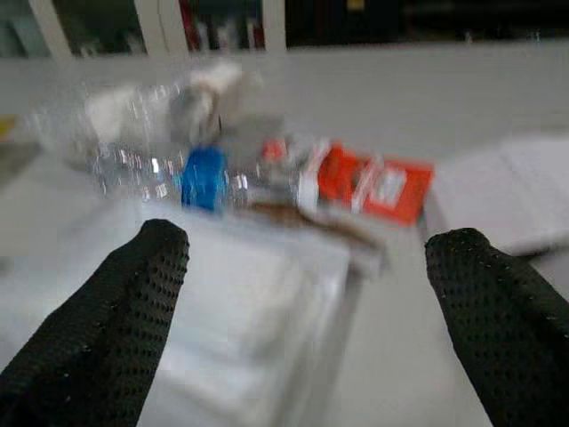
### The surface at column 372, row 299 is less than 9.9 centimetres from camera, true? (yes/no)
no

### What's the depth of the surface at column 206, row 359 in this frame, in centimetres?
16.1 centimetres

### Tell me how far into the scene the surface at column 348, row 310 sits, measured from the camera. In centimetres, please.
18.4 centimetres

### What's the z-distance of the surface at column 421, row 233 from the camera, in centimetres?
22.7 centimetres

